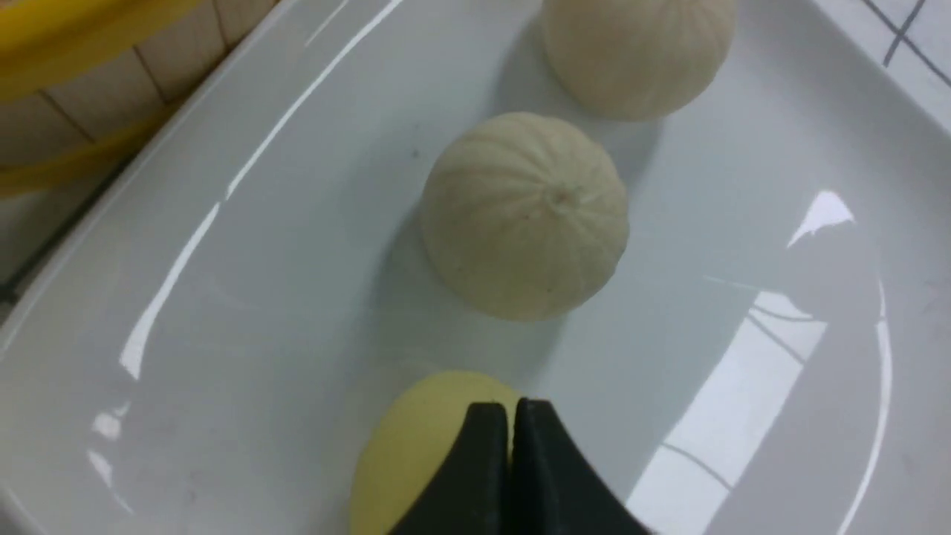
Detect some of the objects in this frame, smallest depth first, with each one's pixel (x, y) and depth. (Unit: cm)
1. yellow basket: [85, 85], 12.4 cm
2. cream round vegetable: [417, 433], 14.6 cm
3. cream round vegetable: [524, 215], 14.9 cm
4. white plate: [216, 348], 16.0 cm
5. cream round vegetable: [621, 59], 17.1 cm

